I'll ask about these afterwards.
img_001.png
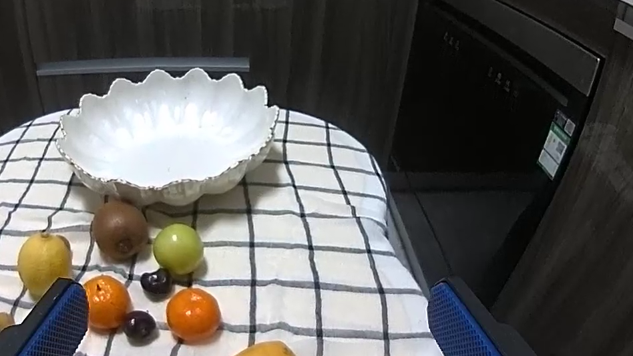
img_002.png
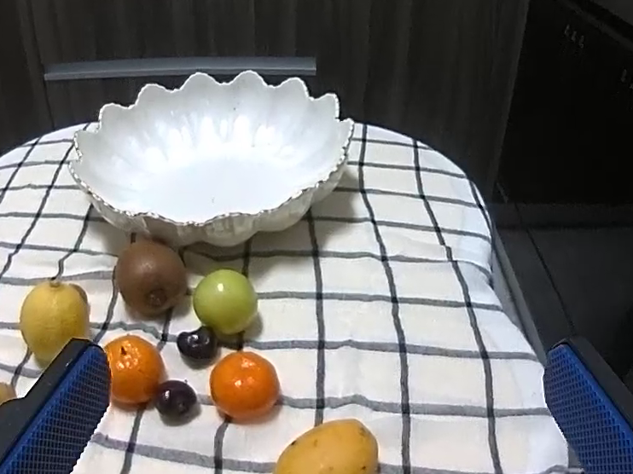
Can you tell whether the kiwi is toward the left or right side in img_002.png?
left
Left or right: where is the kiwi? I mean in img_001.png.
left
